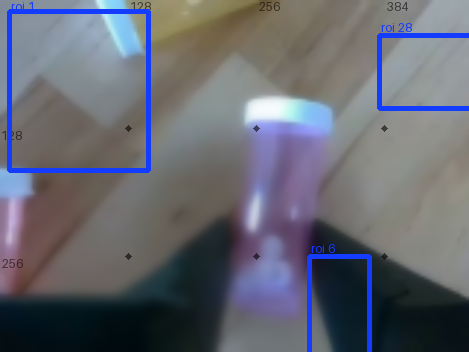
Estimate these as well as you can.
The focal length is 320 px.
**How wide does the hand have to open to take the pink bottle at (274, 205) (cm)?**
Close to 2.2 cm.

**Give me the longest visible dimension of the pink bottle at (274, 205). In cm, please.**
Approximately 6.1 cm.

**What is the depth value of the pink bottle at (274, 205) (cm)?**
That's 8.9 cm.

